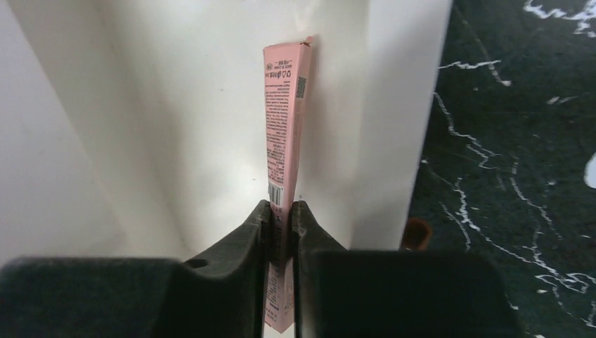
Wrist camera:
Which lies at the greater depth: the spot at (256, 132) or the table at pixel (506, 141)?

spot at (256, 132)

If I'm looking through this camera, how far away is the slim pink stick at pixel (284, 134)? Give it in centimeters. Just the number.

12.7

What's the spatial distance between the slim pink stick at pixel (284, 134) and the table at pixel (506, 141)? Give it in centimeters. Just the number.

9.5

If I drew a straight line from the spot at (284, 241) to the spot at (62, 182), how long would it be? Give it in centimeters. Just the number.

10.1

